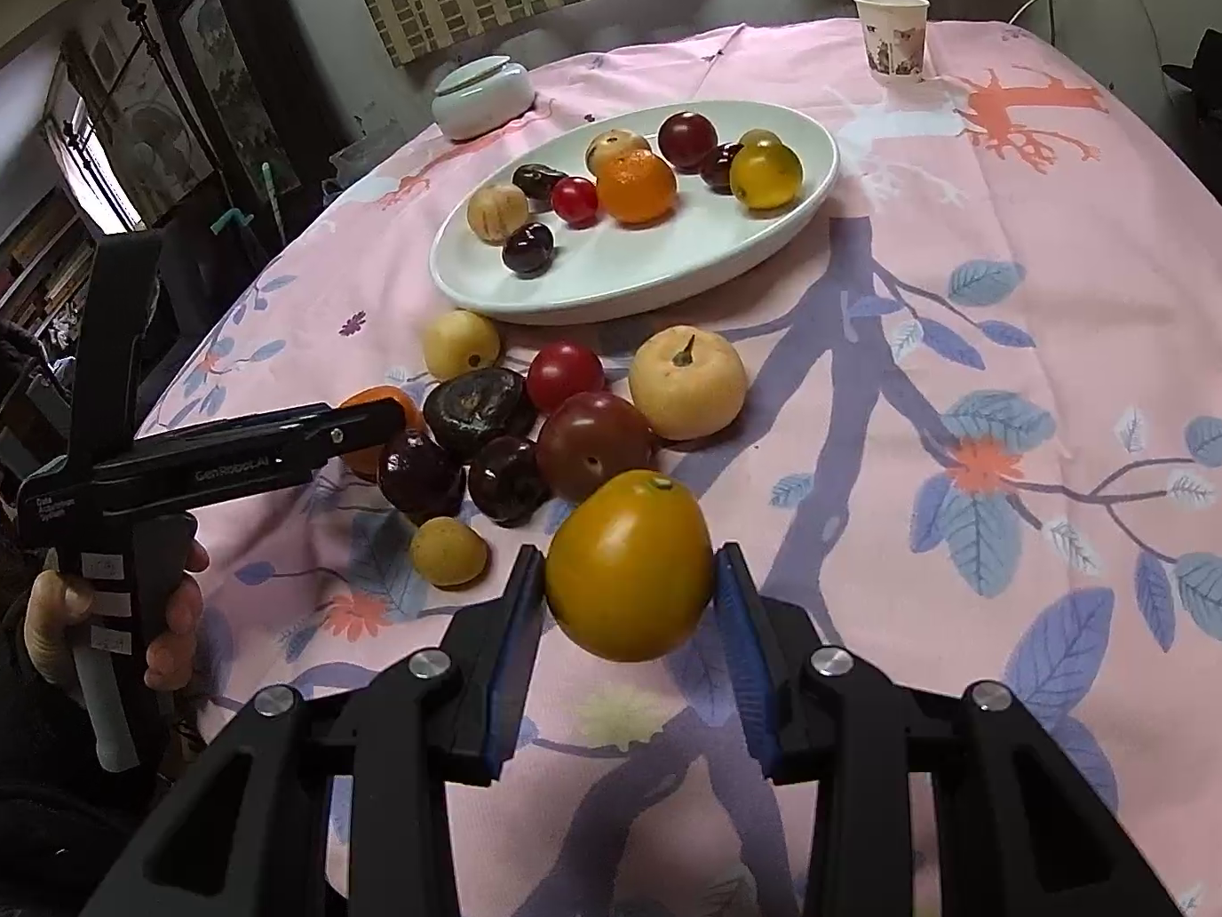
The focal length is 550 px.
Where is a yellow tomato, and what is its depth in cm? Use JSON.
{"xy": [632, 556], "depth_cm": 10.7}
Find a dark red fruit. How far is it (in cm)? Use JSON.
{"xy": [563, 368], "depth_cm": 22.1}
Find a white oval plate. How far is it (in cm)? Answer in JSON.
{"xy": [607, 272], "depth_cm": 29.1}
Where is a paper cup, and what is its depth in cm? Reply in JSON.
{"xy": [894, 23], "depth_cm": 34.7}
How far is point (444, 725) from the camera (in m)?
0.07
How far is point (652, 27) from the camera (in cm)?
104.1
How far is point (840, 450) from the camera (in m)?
0.18
